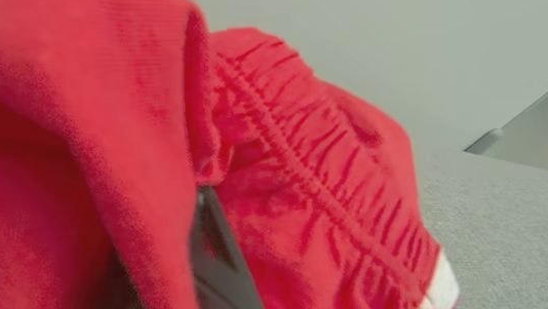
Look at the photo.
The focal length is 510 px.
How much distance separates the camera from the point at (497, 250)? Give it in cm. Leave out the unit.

37.9

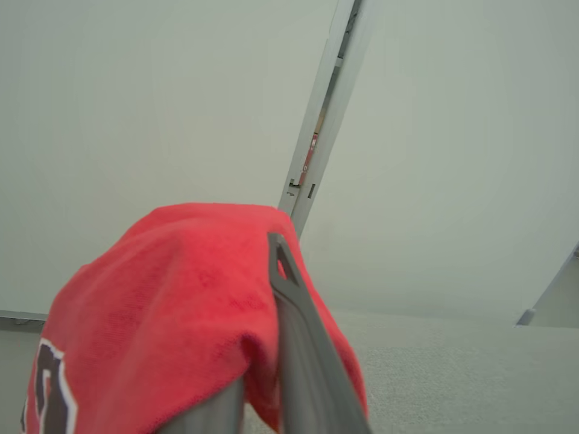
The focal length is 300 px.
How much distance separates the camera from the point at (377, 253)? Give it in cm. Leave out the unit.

81.3

